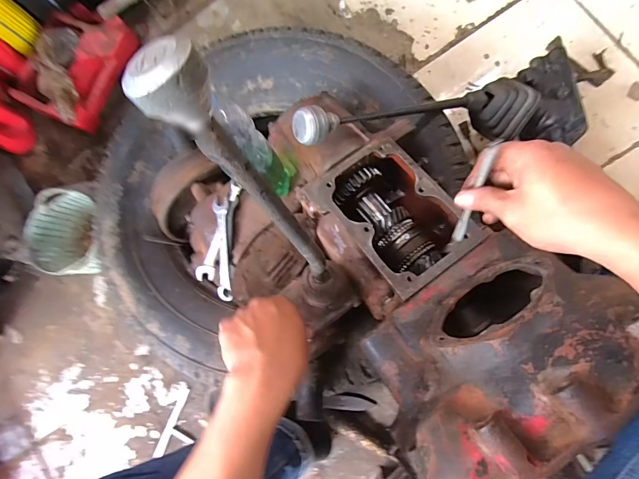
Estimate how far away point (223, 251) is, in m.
0.56
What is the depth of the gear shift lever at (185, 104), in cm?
28.0
